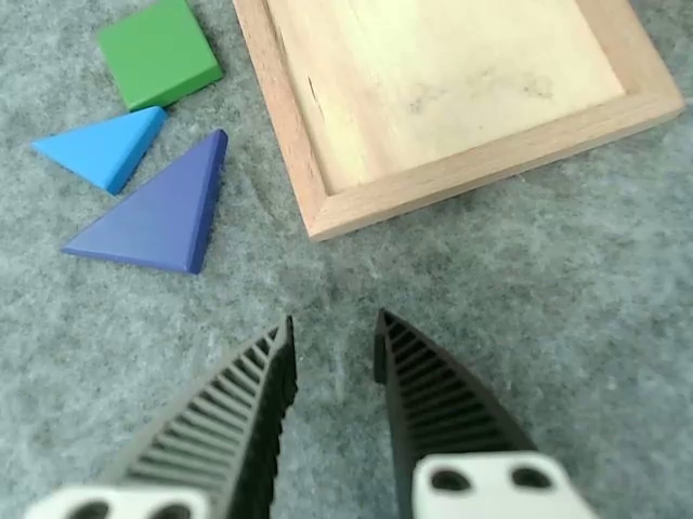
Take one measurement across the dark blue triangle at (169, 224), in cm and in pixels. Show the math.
True size ≈ 3.2 cm
Edges: (140, 187), (201, 266)
Apparent size = √((201 - 140)² + (266 - 187)²) = 100 px
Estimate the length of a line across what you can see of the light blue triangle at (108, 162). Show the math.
True size ≈ 2.4 cm
Edges: (97, 123), (118, 193)
Apparent size = √((118 - 97)² + (193 - 123)²) = 73 px
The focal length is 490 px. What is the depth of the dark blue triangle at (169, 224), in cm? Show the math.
Depth = focal length · true size / apparent size = 490 · 3.2 / 100 = 15.7 cm
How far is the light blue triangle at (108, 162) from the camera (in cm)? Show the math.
Depth = focal length · true size / apparent size = 490 · 2.4 / 73 = 16.1 cm
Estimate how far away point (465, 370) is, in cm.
10.0
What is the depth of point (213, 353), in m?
0.147
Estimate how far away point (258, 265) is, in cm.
14.9
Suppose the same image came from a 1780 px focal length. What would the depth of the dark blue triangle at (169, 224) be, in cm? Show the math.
Depth = focal length · true size / apparent size = 1780 · 3.2 / 100 = 57.0 cm
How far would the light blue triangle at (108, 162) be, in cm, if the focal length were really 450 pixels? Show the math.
Depth = focal length · true size / apparent size = 450 · 2.4 / 73 = 14.8 cm
